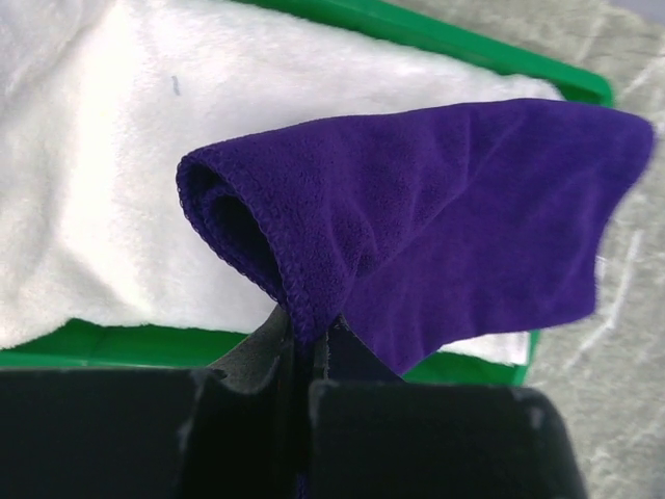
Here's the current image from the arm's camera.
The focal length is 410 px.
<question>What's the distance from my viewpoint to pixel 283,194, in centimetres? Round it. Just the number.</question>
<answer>12</answer>
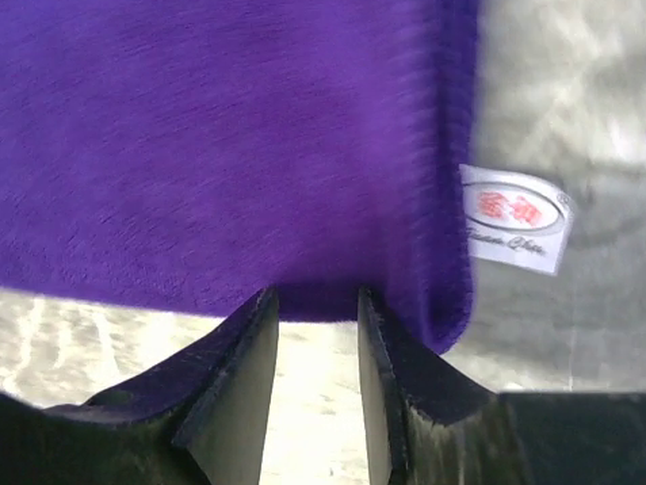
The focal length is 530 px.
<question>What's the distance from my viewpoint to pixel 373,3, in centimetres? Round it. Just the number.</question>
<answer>11</answer>
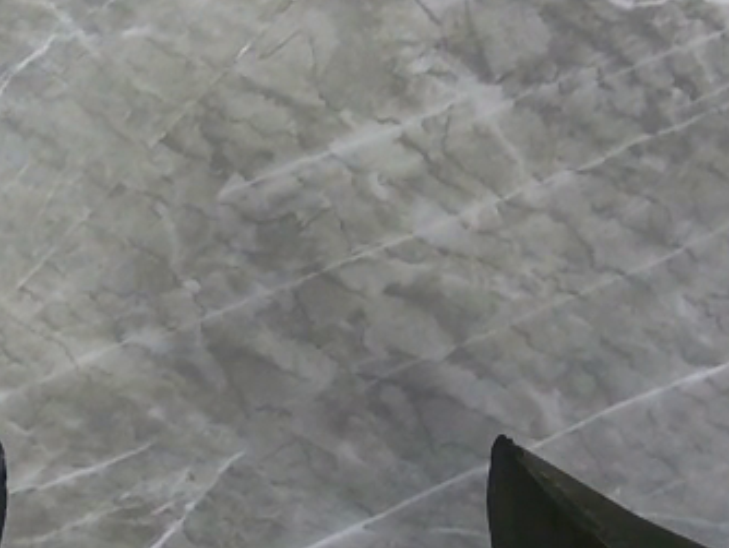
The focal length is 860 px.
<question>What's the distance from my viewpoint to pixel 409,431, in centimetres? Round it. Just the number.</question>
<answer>25</answer>
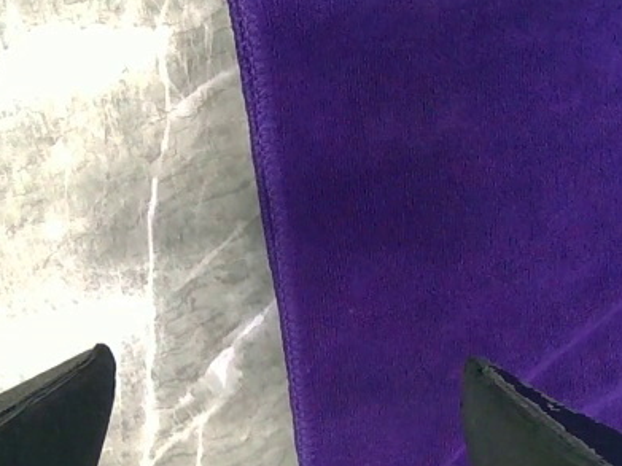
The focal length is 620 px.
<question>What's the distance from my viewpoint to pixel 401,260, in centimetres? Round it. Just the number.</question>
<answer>23</answer>
